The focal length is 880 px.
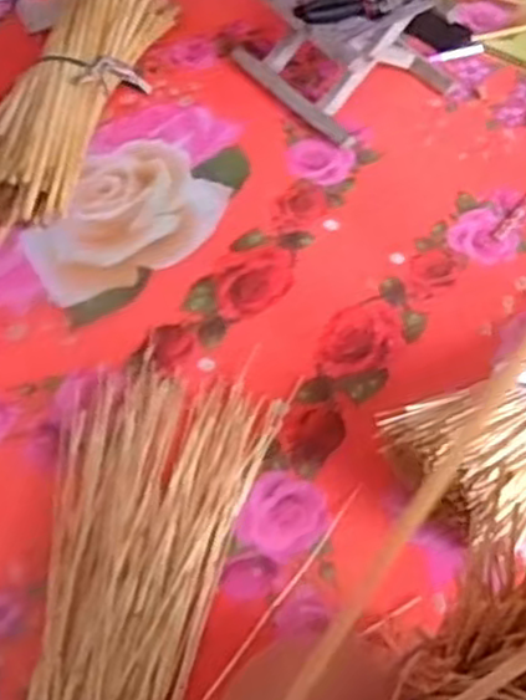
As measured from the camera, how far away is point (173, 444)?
103.2 centimetres

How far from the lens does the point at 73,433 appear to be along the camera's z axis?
105.7 cm

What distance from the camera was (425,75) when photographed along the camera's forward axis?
140.7 centimetres

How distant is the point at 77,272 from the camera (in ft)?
3.99

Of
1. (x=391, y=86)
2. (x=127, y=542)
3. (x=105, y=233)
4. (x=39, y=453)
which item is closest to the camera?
(x=127, y=542)

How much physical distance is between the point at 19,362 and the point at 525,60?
0.97 meters

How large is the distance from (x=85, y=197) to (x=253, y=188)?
0.796 feet

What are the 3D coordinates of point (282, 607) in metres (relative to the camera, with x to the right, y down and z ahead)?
(0.024, 0.280, 0.965)

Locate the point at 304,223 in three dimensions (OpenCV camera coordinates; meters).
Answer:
(0.060, -0.176, 1.218)

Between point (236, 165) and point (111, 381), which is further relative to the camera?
point (236, 165)

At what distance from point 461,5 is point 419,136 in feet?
1.21

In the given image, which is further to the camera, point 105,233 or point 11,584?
point 105,233

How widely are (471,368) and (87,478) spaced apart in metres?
0.49

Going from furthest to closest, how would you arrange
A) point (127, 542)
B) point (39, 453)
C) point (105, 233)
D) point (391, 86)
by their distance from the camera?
point (391, 86) > point (105, 233) > point (39, 453) > point (127, 542)

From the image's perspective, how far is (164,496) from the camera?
99.2 centimetres

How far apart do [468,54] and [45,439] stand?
93.3 cm

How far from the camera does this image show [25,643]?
938 millimetres

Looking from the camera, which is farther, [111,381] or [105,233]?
[105,233]

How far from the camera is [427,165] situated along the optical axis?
1305mm

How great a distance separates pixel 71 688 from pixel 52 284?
0.55m

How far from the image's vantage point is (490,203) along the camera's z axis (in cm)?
127.1

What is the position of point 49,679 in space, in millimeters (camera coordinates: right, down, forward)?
(-196, 308, 860)

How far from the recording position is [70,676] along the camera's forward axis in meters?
0.86
